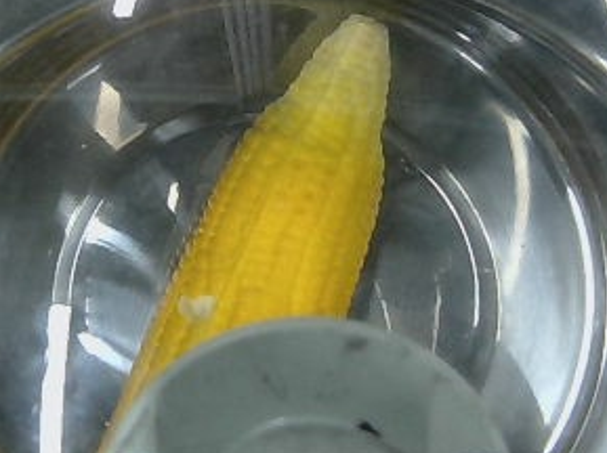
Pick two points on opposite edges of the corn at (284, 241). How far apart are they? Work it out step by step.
True span ≈ 4.3 cm
Edges: (206, 206), (357, 274)
Apparent span = √((357 − 206)² + (274 − 206)²) = 166 px
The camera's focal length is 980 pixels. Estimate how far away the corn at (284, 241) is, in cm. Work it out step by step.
Distance from the camera = focal length × true span ÷ apparent span = 980 × 4.3 ÷ 166 = 25.4 cm
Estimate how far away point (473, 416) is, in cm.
15.5
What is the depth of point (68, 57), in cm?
24.1
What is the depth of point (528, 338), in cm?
29.0
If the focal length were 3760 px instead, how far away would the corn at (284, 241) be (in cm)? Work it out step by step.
Distance from the camera = focal length × true span ÷ apparent span = 3760 × 4.3 ÷ 166 = 97.4 cm
